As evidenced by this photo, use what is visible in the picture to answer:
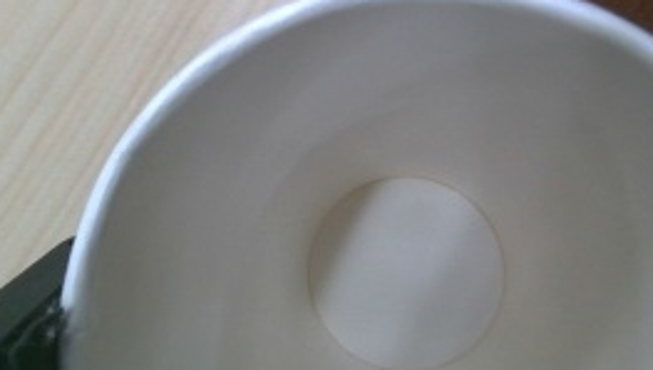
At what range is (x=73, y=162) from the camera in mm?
183

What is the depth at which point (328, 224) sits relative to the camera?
0.165 meters

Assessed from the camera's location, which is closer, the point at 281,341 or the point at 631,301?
the point at 631,301

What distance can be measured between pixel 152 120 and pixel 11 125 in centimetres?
15.1

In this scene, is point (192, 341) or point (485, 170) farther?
point (485, 170)

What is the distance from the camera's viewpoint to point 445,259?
160mm

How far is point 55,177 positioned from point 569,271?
0.162 m

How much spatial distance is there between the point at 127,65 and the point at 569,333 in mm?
155

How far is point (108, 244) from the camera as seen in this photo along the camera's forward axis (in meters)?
0.067

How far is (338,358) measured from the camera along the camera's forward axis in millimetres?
154

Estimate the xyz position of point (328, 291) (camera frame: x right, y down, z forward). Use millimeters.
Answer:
(1, 33, 164)

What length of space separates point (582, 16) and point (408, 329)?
122mm

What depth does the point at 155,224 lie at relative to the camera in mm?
75

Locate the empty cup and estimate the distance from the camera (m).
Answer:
[405, 271], 0.162 m

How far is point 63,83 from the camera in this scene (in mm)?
185

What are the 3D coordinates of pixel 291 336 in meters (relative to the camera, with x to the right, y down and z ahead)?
(-0.009, 0.038, 0.135)

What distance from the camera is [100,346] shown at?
6.8 cm

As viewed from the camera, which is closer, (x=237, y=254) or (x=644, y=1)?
(x=237, y=254)
